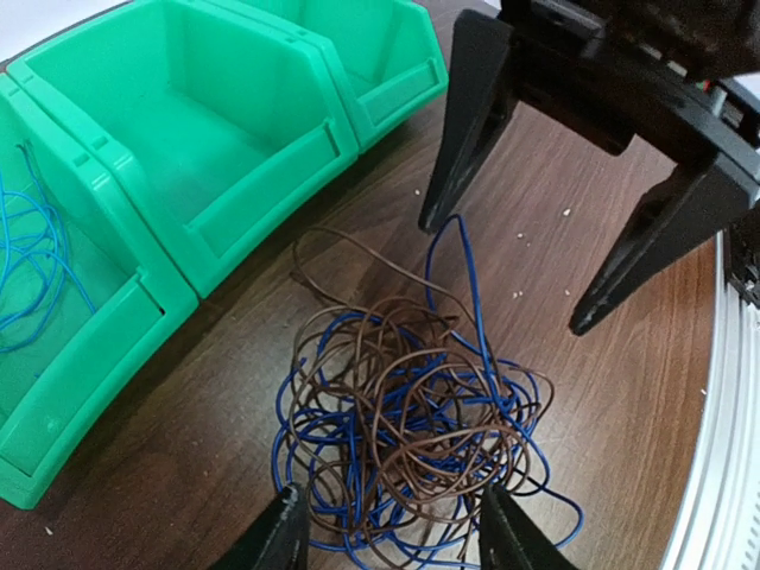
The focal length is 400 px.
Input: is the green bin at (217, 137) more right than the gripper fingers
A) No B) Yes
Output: A) No
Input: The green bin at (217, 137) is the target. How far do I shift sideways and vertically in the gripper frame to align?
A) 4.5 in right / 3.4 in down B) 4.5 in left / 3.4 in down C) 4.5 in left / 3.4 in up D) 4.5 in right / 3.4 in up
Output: C) 4.5 in left / 3.4 in up
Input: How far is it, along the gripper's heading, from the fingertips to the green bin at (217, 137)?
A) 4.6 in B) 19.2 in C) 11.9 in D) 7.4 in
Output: D) 7.4 in
